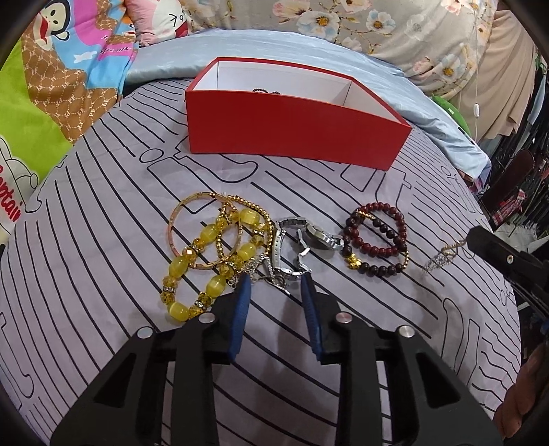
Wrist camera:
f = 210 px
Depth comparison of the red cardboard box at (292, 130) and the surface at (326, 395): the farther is the red cardboard box at (292, 130).
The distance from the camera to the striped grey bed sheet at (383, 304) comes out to 5 inches.
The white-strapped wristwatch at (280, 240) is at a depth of 6 inches.
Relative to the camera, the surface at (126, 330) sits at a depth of 4 inches.
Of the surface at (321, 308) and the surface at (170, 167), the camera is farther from the surface at (170, 167).
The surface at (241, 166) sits 7 inches from the camera.
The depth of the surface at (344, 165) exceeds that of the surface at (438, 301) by 3 inches.
